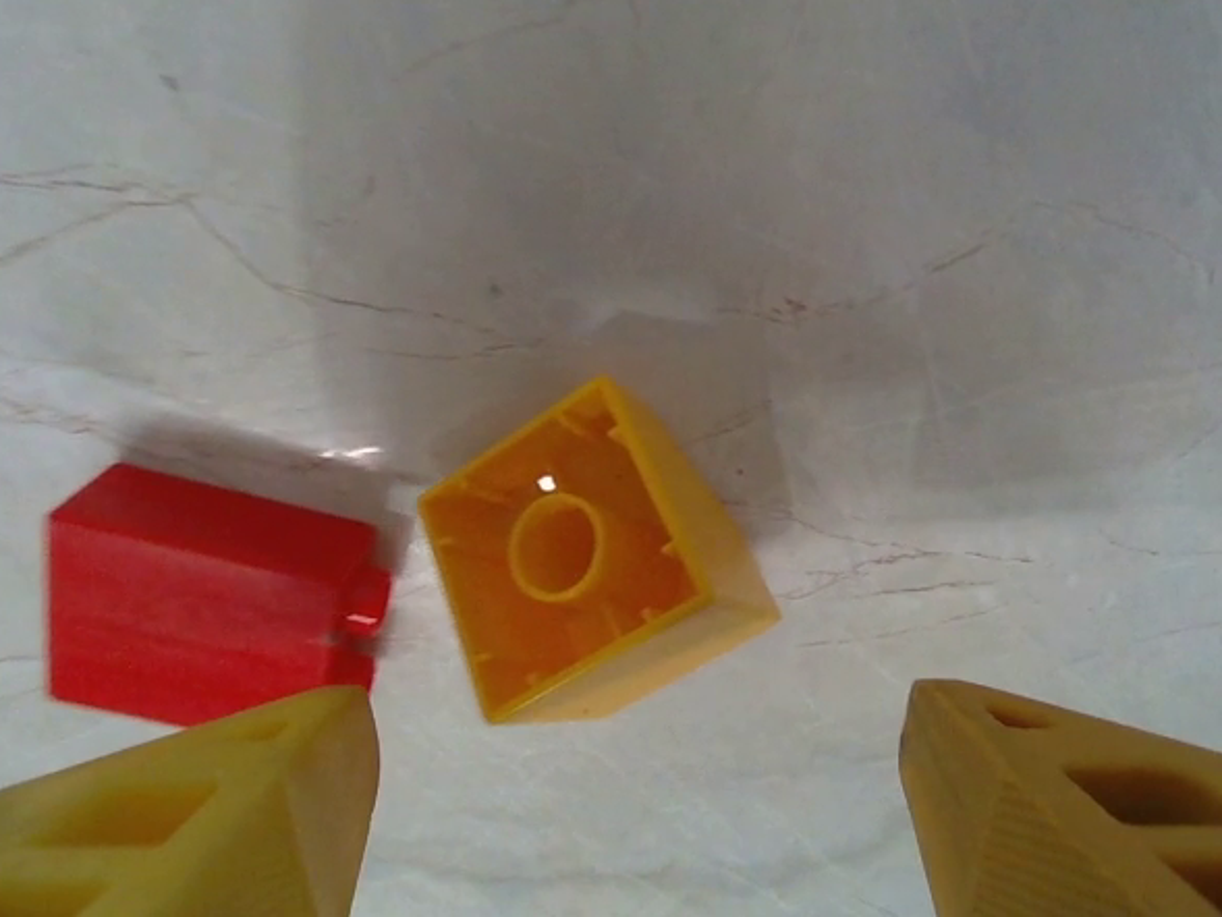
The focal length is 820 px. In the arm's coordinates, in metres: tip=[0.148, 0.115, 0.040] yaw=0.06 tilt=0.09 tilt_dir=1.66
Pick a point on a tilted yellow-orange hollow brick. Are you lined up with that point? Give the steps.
Tilted yellow-orange hollow brick: at (581, 554)
Where the gripper would land: (635, 681)
Gap right in the picture ≈ -0.007 m
Gap up in the picture ≈ 0.013 m
Picture right, in the arm's axes = (cos(yaw), sin(yaw)) = (cos(0.06), sin(0.06)) = (0.998, 0.060)
Picture up, in the arm's axes = (-sin(yaw), cos(yaw)) = (-0.060, 0.998)
Move = gap right × picture right + gap up × picture up = -0.007 × (0.998, 0.060) + 0.013 × (-0.060, 0.998) = (-0.008, 0.013) m
Target = tip + move = (0.148, 0.115) + (-0.008, 0.013) = (0.140, 0.128) m
Length of the move = √((-0.008)² + 0.013²) = 0.015 m
Lined up (within 0.02 m)? 0.015 < 0.02, so yes
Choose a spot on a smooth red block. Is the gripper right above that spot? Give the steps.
Smooth red block: at (198, 596)
Where the gripper would land: (635, 681)
Gap right in the picture ≈ -0.058 m
Gap up in the picture ≈ 0.007 m
Picture right, in the arm's axes = (cos(yaw), sin(yaw)) = (cos(0.06), sin(0.06)) = (0.998, 0.060)
Picture up, in the arm's axes = (-sin(yaw), cos(yaw)) = (-0.060, 0.998)
Move = gap right × picture right + gap up × picture up = -0.058 × (0.998, 0.060) + 0.007 × (-0.060, 0.998) = (-0.058, 0.004) m
Target = tip + move = (0.148, 0.115) + (-0.058, 0.004) = (0.090, 0.119) m
Length of the move = √((-0.058)² + 0.004²) = 0.058 m
Lined up (within 0.02 m)? 0.058 ≥ 0.02, so no
